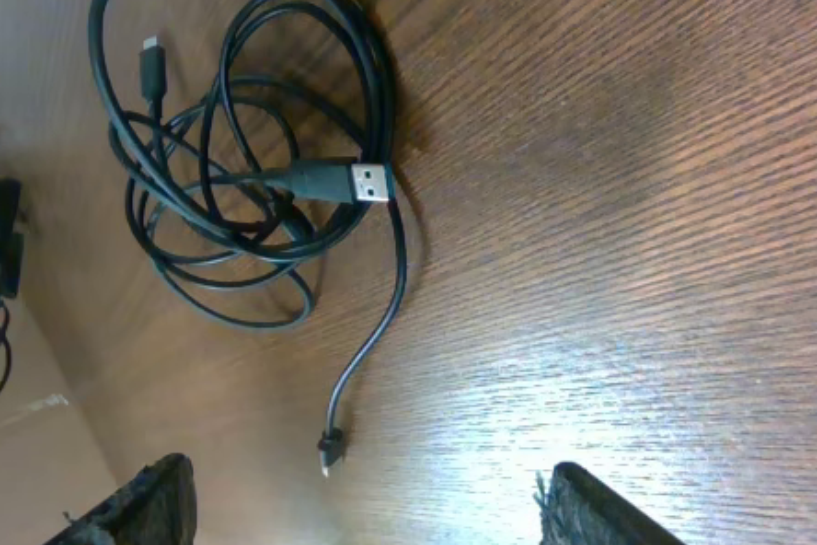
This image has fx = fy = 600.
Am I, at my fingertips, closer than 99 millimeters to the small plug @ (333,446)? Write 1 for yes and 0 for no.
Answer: 0
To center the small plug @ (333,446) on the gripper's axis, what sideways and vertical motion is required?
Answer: left by 22 millimeters, then down by 134 millimeters
